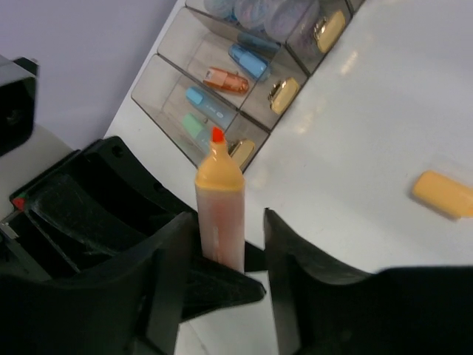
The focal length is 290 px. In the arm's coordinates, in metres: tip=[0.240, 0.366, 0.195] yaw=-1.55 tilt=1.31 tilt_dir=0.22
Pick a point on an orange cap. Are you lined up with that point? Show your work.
Orange cap: at (217, 133)
Spot straight below the gripper: (227, 217)
Offset right in the picture ≈ 0.023 m (measured parallel to the ground, though from here the point appears left of the landing spot)
Offset up in the picture ≈ 0.024 m
Picture right, in the arm's axes = (cos(yaw), sin(yaw)) = (cos(-1.55), sin(-1.55)) = (0.021, -1.000)
Picture up, in the arm's axes = (-sin(yaw), cos(yaw)) = (1.000, 0.021)
Move = offset right * picture right + offset up * picture up = 0.023 * (0.021, -1.000) + 0.024 * (1.000, 0.021) = (0.024, -0.022) m
Target = tip + move = (0.240, 0.366) + (0.024, -0.022) = (0.264, 0.344) m
Distance to move = sqrt(0.024^2 + (-0.022)^2) = 0.033 m
Lined up (within 0.02 m)? 0.033 >= 0.02, so no
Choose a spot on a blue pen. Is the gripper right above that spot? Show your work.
Blue pen: at (255, 66)
Spot straight below the gripper: (227, 217)
Offset right in the picture ≈ -0.065 m (measured parallel to the ground, though from here the point appears right of the landing spot)
Offset up in the picture ≈ 0.230 m
Picture right, in the arm's axes = (cos(yaw), sin(yaw)) = (cos(-1.55), sin(-1.55)) = (0.021, -1.000)
Picture up, in the arm's axes = (-sin(yaw), cos(yaw)) = (1.000, 0.021)
Move = offset right * picture right + offset up * picture up = -0.065 * (0.021, -1.000) + 0.230 * (1.000, 0.021) = (0.229, 0.070) m
Target = tip + move = (0.240, 0.366) + (0.229, 0.070) = (0.469, 0.436) m
Distance to move = sqrt(0.229^2 + 0.070^2) = 0.239 m
Lined up (within 0.02 m)? 0.239 >= 0.02, so no
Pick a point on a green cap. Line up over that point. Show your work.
Green cap: at (191, 123)
Spot straight below the gripper: (227, 217)
Offset right in the picture ≈ -0.178 m
Offset up in the picture ≈ 0.190 m
Picture right, in the arm's axes = (cos(yaw), sin(yaw)) = (cos(-1.55), sin(-1.55)) = (0.021, -1.000)
Picture up, in the arm's axes = (-sin(yaw), cos(yaw)) = (1.000, 0.021)
Move = offset right * picture right + offset up * picture up = -0.178 * (0.021, -1.000) + 0.190 * (1.000, 0.021) = (0.186, 0.182) m
Target = tip + move = (0.240, 0.366) + (0.186, 0.182) = (0.426, 0.548) m
Distance to move = sqrt(0.186^2 + 0.182^2) = 0.260 m
Lined up before moving (within 0.02 m)? 0.260 >= 0.02, so no
